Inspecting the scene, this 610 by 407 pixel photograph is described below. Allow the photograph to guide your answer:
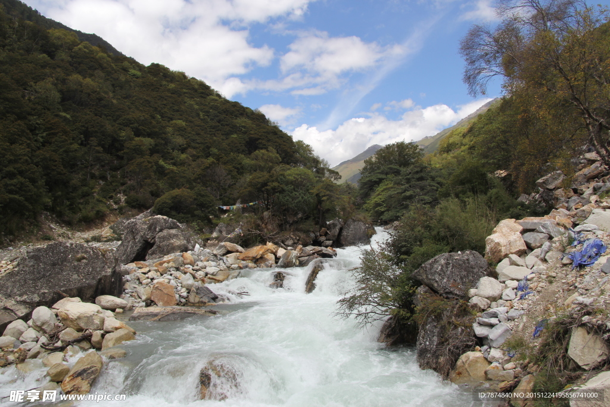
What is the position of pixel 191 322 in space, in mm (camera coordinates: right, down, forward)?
(-3102, 3241, 8531)

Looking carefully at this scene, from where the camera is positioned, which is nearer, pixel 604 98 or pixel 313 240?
pixel 604 98

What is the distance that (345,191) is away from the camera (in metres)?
36.0

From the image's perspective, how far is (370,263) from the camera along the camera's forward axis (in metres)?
7.48

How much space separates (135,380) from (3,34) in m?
46.9

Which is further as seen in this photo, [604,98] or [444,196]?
[444,196]

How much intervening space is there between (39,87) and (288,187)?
27010 mm

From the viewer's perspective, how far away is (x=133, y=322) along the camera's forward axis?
835 centimetres

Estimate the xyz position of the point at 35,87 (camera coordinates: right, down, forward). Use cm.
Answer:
(-2552, -1094, 2955)

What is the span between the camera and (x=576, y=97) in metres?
8.12

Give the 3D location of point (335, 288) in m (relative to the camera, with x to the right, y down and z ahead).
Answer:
(1.12, 3.16, 11.57)

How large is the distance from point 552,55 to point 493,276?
685 cm

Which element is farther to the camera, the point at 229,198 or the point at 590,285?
the point at 229,198

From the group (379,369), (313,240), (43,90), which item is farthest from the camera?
(43,90)

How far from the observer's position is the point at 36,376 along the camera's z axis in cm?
557

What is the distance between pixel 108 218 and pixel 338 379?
28232mm

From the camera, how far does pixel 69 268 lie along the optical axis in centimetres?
881

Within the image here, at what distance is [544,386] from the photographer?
3.78 metres

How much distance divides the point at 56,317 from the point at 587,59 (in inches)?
596

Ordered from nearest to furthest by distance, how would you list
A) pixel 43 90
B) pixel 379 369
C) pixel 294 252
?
1. pixel 379 369
2. pixel 294 252
3. pixel 43 90

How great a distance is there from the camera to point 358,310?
23.7ft

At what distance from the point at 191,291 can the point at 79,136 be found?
2843 cm

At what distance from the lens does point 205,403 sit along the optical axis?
4891mm
